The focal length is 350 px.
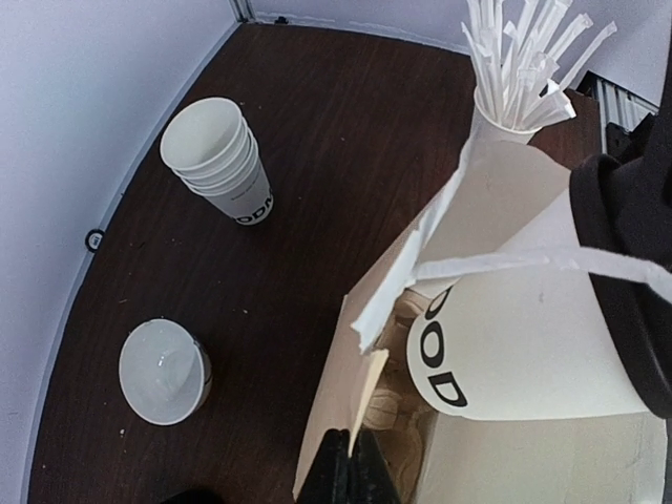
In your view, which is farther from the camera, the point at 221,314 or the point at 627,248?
the point at 221,314

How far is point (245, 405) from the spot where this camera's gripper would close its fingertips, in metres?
0.329

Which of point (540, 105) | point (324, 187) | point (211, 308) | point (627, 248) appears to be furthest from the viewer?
point (324, 187)

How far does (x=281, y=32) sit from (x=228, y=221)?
402 mm

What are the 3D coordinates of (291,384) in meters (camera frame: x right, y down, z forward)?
(-0.061, 0.138, 0.382)

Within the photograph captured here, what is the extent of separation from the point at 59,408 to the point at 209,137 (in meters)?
0.472

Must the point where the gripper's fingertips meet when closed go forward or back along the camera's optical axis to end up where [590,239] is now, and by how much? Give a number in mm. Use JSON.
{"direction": "back", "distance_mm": 21}

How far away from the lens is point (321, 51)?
0.538 m

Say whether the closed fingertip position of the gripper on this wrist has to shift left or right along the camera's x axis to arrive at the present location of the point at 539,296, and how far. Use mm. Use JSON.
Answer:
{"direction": "right", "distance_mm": 54}

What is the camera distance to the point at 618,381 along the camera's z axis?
67 mm

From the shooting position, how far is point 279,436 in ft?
1.197

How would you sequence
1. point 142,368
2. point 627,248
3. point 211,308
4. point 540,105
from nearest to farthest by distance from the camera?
point 627,248
point 540,105
point 142,368
point 211,308

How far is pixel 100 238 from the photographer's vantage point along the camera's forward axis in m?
0.480

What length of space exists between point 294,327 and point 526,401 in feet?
1.067

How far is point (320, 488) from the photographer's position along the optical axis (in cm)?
6.3

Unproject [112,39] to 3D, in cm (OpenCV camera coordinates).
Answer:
(-35.0, -33.6, 37.9)

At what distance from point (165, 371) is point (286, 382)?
15.2 centimetres

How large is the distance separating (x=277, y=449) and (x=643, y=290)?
15.42 inches

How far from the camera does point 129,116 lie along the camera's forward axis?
0.478 m

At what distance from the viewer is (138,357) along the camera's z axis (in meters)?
0.356

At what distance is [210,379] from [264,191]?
0.223m

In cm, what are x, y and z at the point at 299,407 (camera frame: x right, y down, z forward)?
(-5.1, 16.4, 37.4)

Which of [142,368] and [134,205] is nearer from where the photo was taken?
[142,368]

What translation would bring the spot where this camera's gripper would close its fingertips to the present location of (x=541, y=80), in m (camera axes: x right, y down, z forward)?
(0.155, -0.198, 0.134)

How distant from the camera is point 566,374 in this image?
0.082 metres

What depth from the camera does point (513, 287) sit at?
100 millimetres

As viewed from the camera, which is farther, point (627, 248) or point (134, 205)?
point (134, 205)
